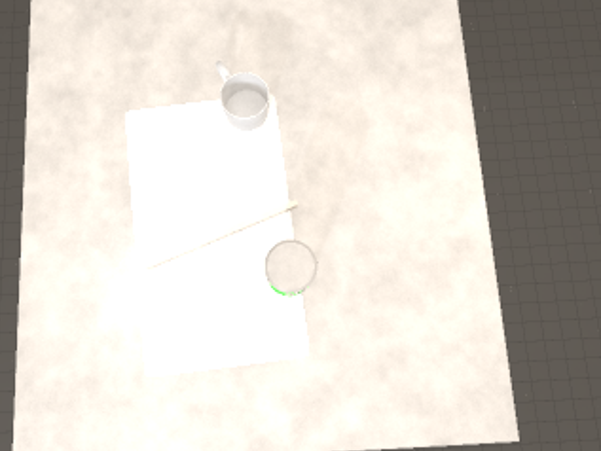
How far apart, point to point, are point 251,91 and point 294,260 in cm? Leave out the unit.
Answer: 30.0
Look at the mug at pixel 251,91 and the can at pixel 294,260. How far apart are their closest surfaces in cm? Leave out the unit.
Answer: 18.7
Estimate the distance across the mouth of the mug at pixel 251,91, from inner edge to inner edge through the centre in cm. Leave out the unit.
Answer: 6.8
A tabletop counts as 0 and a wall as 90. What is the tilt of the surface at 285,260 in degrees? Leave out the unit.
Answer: 0
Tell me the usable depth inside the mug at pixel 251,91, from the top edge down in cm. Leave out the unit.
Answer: 5.7
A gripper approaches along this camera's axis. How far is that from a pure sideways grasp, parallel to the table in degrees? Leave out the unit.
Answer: 81
